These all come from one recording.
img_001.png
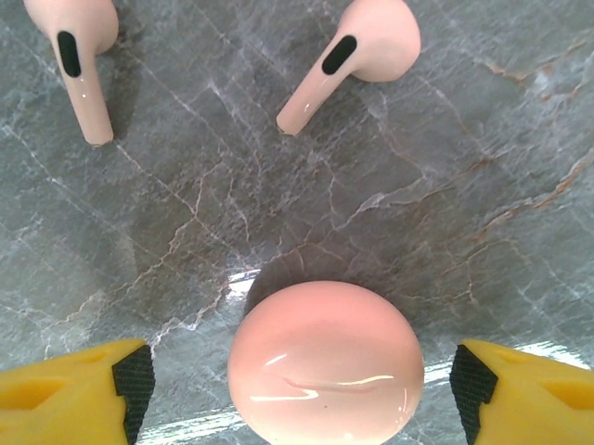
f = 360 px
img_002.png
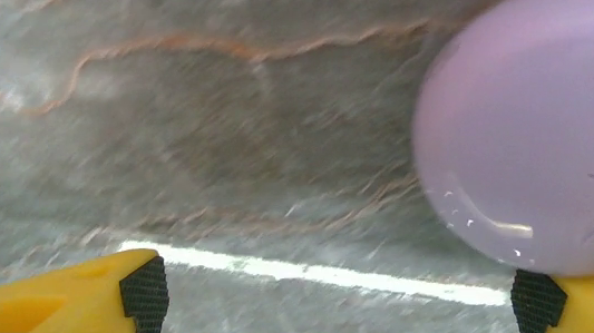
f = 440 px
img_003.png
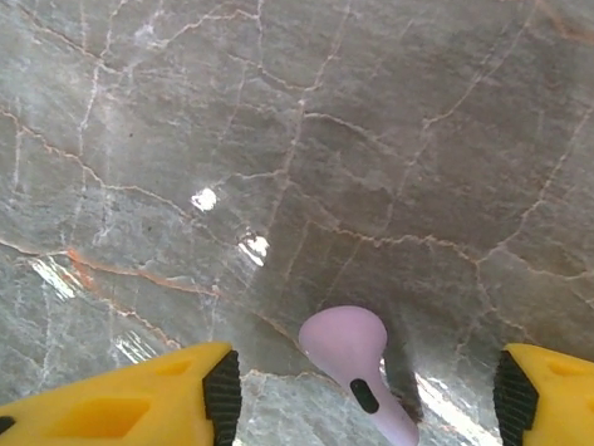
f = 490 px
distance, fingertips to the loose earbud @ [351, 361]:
0.8 centimetres
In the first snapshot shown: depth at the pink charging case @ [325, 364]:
8.2 centimetres
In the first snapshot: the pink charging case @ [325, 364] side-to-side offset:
0.5 centimetres right
